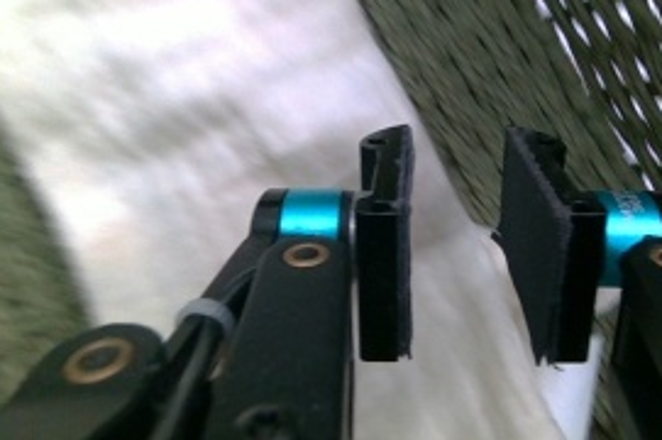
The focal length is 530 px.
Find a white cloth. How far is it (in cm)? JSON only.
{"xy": [152, 20], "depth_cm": 13.3}
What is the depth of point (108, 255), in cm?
12.8
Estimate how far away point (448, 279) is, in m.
0.15
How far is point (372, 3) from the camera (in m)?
0.14
